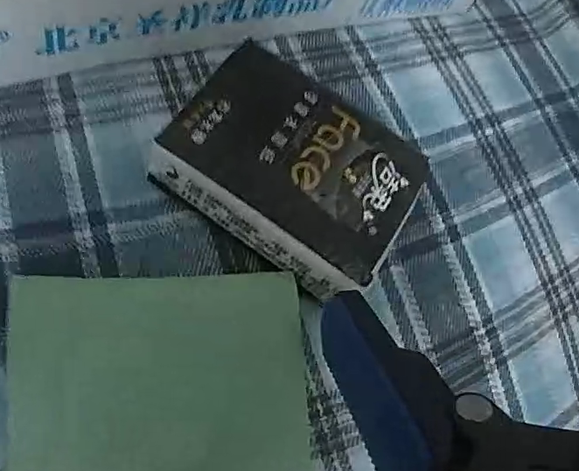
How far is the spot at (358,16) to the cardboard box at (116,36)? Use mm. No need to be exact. ~87 mm.
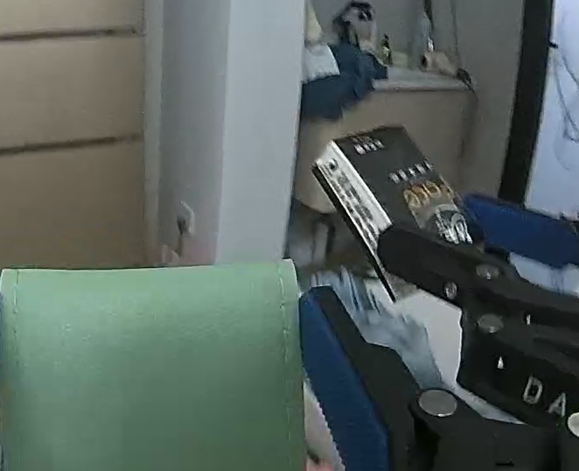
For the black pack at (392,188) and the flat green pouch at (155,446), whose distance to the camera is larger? The black pack.
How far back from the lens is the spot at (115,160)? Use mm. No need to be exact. ~1181 mm.
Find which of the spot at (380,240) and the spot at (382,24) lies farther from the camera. The spot at (382,24).
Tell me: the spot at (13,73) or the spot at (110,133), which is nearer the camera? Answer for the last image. The spot at (13,73).
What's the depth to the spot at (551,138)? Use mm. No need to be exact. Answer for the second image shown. ~1902 mm.
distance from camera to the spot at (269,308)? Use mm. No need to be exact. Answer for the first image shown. ~122 mm.
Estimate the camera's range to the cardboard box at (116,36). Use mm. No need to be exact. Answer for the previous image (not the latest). ~135 mm.
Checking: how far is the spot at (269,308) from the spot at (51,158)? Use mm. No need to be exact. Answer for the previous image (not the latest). ~72 mm.
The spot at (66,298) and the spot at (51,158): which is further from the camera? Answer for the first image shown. The spot at (51,158).
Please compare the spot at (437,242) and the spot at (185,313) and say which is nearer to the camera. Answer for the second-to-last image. The spot at (185,313).
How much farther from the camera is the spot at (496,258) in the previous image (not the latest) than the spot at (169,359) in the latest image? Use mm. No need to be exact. 56 mm.
